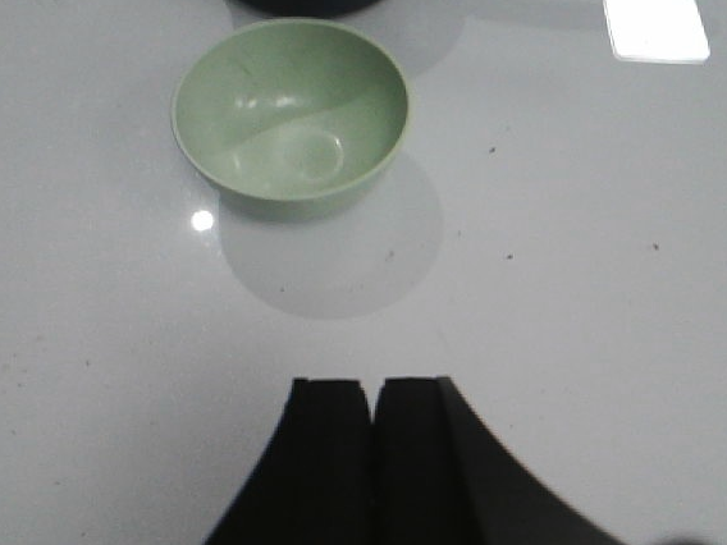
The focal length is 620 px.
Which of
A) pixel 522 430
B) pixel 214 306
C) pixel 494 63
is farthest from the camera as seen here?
pixel 494 63

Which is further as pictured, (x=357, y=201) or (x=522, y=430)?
(x=357, y=201)

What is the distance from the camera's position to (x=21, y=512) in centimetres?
31.3

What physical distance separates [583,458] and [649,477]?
0.105 feet

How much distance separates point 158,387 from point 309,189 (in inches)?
5.73

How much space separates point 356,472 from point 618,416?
27.9 cm

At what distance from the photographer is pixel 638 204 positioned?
1.272ft

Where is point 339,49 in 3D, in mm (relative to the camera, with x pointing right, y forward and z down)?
(-15, 389, -139)

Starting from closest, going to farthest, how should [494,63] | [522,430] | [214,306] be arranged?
[522,430]
[214,306]
[494,63]

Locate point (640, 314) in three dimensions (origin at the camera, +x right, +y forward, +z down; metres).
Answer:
(0.154, 0.350, 0.023)

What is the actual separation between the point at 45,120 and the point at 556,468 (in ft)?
1.275

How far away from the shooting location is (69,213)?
395 mm

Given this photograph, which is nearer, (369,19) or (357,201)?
(357,201)

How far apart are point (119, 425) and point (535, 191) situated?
0.276m

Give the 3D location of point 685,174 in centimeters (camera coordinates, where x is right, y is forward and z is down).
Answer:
(20.5, 39.9, -6.2)

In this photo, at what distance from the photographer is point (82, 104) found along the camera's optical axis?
1.434ft

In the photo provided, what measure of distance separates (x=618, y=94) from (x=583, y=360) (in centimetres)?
20.4

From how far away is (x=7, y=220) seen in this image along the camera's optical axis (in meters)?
0.392

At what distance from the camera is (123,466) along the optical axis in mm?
322

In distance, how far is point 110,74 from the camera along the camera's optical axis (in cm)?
44.9

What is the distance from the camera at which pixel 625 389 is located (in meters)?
0.331

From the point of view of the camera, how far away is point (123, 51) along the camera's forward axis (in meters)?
0.459

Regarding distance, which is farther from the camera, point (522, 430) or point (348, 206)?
point (348, 206)
